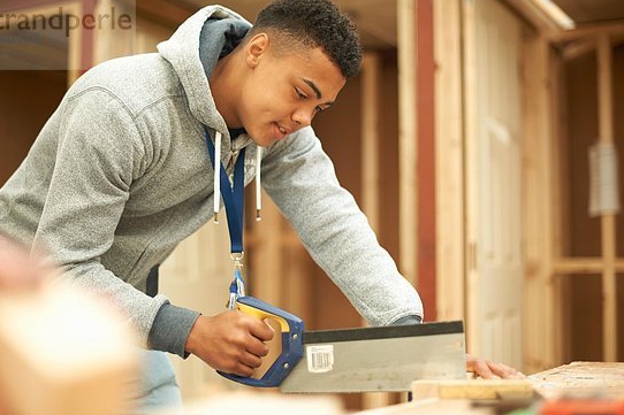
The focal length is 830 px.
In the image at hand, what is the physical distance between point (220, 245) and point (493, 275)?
132cm

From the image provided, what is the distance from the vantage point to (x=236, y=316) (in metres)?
1.35

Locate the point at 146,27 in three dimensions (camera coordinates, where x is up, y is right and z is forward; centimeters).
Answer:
(76, -69, 350)

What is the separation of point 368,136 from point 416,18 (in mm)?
1585

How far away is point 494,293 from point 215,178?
1.78m

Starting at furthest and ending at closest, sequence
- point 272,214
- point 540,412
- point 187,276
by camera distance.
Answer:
point 272,214
point 187,276
point 540,412

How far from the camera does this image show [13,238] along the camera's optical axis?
64.6 inches

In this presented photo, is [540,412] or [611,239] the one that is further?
[611,239]

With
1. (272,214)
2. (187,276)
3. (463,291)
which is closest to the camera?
(463,291)

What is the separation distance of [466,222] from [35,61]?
2.55 metres

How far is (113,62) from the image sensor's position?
1.60 metres

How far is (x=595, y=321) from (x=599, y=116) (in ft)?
3.29

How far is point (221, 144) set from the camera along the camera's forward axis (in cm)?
169

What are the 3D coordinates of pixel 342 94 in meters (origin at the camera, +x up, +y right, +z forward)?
(0.61, 0.16, 4.51)

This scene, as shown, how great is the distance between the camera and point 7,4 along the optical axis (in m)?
3.50

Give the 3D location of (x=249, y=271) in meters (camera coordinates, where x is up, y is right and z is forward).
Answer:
(-0.34, -0.34, 4.45)

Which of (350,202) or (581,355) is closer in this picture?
(350,202)

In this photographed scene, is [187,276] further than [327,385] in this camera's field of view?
Yes

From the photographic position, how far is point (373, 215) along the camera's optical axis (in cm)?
420

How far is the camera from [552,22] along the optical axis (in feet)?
12.2

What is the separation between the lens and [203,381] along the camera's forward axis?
11.8 feet

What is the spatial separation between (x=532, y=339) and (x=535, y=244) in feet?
1.38

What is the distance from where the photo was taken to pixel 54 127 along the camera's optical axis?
159 cm
